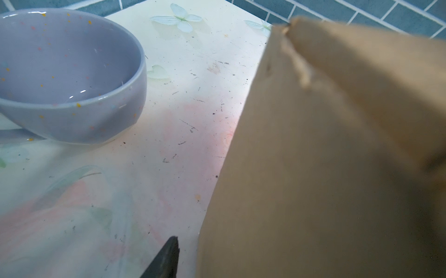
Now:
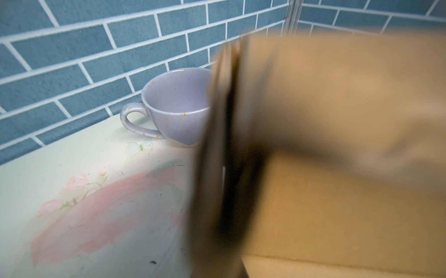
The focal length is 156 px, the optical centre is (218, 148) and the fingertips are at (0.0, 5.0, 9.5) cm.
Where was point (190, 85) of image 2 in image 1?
[71, 42]
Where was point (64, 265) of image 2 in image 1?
out of view
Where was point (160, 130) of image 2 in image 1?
[31, 129]
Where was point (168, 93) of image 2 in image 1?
[26, 58]
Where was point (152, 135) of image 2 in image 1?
[18, 139]
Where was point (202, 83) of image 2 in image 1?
[95, 39]
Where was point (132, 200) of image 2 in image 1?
[21, 257]
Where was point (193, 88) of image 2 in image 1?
[78, 47]
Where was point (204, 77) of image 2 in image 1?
[95, 29]
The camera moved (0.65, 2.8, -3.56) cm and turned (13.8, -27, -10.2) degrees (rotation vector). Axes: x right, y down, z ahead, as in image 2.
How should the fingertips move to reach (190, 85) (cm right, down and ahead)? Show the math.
Match in image 1: (71, 42)
Lens distortion: small, but non-square pixels can throw off triangulation
Estimated depth ~ 26.8 cm
Right of the camera ~ -4.8 cm
Down from the camera ~ -10.1 cm
From the fingertips = (right, down, depth) - fingertips = (-4.8, -10.1, 26.8) - (0.0, 5.0, 9.5) = (-4.8, -15.1, 17.3) cm
Between the fingers? no
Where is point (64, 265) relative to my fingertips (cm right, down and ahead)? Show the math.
Match in image 1: out of view, so can't triangulate
Estimated depth ~ 15.3 cm
Right of the camera ~ -15.1 cm
Down from the camera ~ 10.7 cm
From the fingertips = (right, down, depth) - fingertips = (-15.1, 10.7, 15.3) - (0.0, 5.0, 9.5) = (-15.1, 5.7, 5.8) cm
Between the fingers? no
